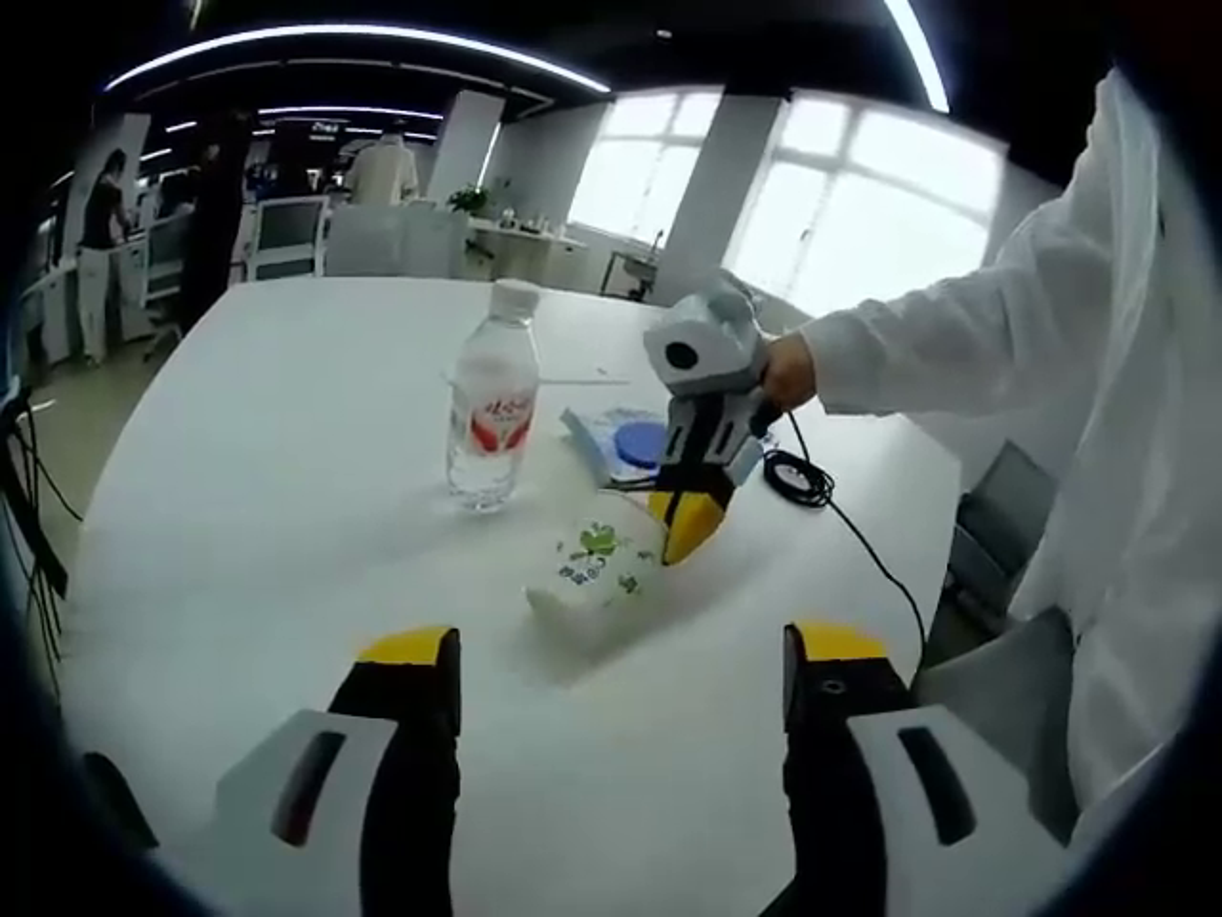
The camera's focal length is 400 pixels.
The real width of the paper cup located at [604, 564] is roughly six centimetres.
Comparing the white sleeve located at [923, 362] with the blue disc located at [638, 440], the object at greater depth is the blue disc.
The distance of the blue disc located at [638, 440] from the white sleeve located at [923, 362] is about thirty-one centimetres.
